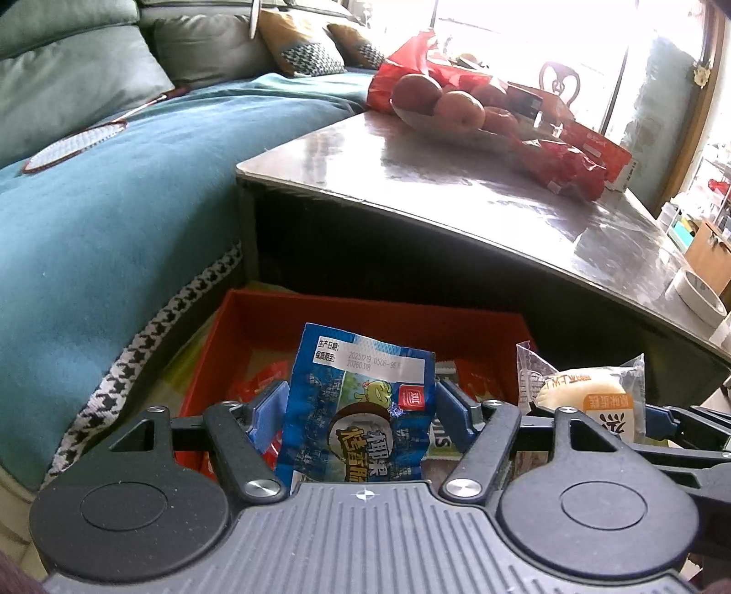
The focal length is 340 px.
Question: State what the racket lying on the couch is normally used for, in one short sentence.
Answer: It is used to hit a shuttlecock or ball in a racket sport.

Question: Could you estimate how far the teal-covered sofa at 92,206 is from the camera? Tell me briefly.
Answer: I'd say 21.0 cm.

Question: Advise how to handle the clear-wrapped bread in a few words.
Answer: Grip gently to avoid squashing it.

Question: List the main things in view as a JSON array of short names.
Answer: ["sofa", "racket", "cushions", "table", "bowl of fruit", "red plastic bag", "red bin", "blue packet", "wrapped bread", "white dish", "gripper"]

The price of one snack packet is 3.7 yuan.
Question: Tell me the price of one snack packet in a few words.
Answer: 3.7 yuan

Question: Range to the dark low table at 457,192? Use a full sentence.
Answer: The camera is 32.7 cm from the dark low table at 457,192.

Question: Is the surface at 172,133 or is the surface at 328,401 the farther one from the camera? Tell me briefly.
Answer: It would be the surface at 172,133.

Question: Estimate how far from the lens the blue snack packet at 361,402 is. Tell me briefly.
Answer: 13.2 cm or so.

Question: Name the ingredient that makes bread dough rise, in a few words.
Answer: Yeast

